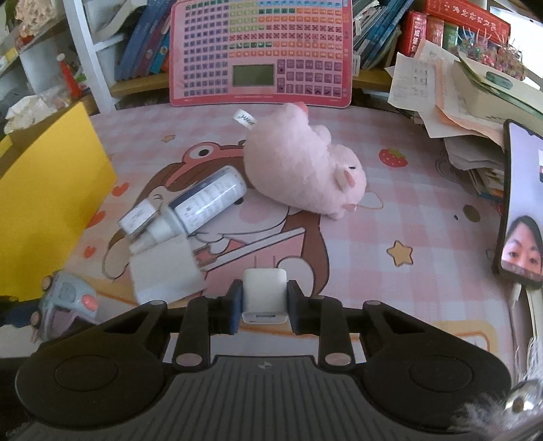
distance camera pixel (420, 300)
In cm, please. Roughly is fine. 17 centimeters
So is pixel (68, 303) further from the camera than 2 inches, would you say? yes
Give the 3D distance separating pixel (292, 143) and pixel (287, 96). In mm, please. 233 millimeters
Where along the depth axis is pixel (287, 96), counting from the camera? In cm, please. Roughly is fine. 37 centimeters
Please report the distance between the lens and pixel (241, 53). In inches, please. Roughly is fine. 14 inches
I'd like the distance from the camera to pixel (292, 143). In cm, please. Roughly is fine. 19 centimeters
